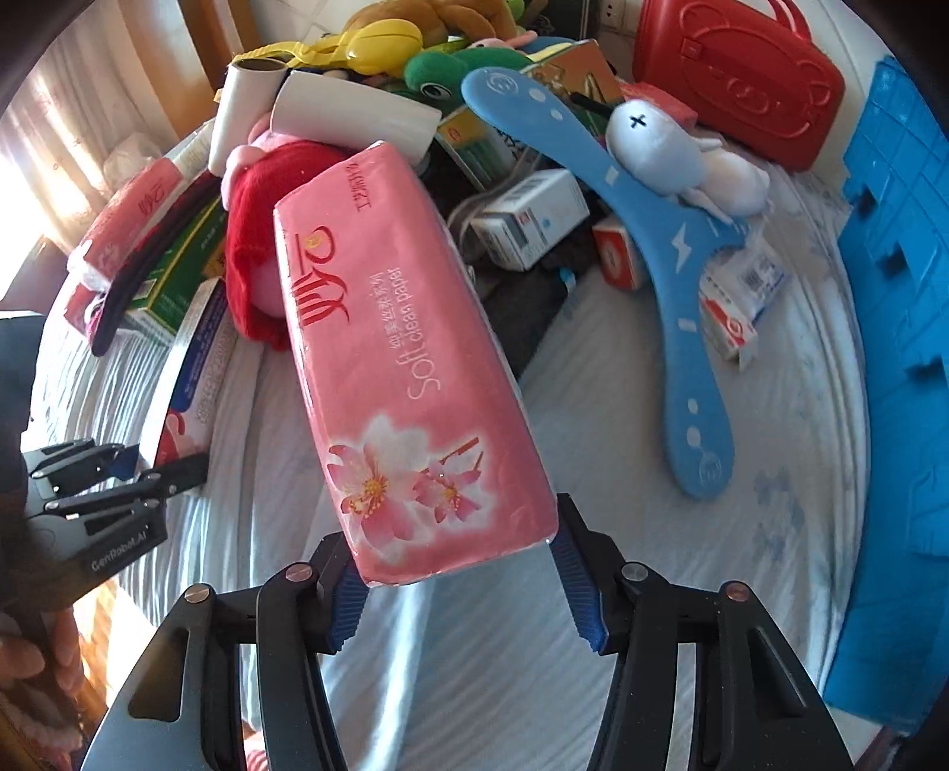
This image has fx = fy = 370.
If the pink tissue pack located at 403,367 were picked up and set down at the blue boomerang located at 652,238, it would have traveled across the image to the right.
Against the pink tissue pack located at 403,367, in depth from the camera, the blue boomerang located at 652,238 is farther.
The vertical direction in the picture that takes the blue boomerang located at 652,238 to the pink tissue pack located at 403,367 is down.
